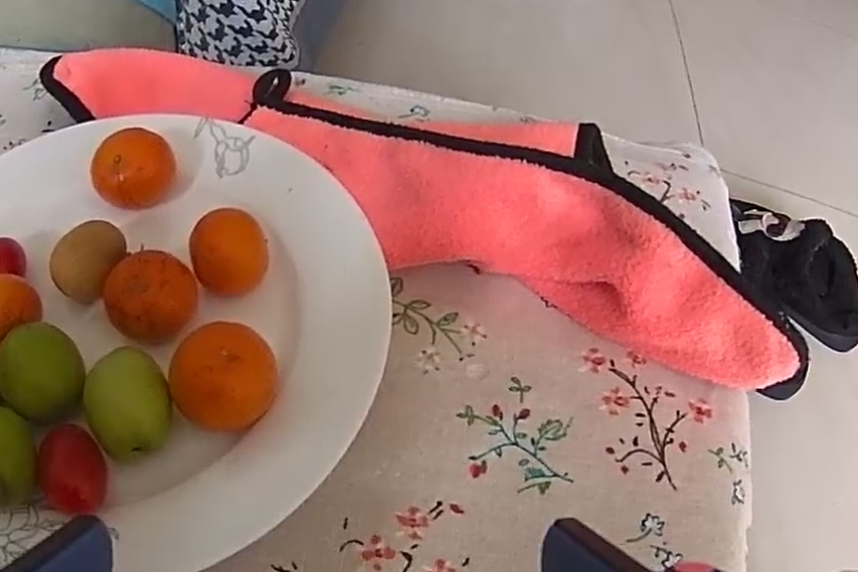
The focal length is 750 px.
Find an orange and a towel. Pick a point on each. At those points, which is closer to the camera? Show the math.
Orange: at (221, 371), depth ~ 21.8 cm
Towel: at (528, 203), depth ~ 25.1 cm
Compare the depths: 21.8 < 25.1
Closer to the camera: orange
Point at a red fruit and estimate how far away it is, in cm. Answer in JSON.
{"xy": [70, 457], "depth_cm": 21.1}
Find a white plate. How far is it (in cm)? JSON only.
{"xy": [210, 494], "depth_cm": 21.7}
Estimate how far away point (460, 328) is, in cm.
27.1
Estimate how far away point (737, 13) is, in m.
1.087
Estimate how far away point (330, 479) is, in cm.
23.7
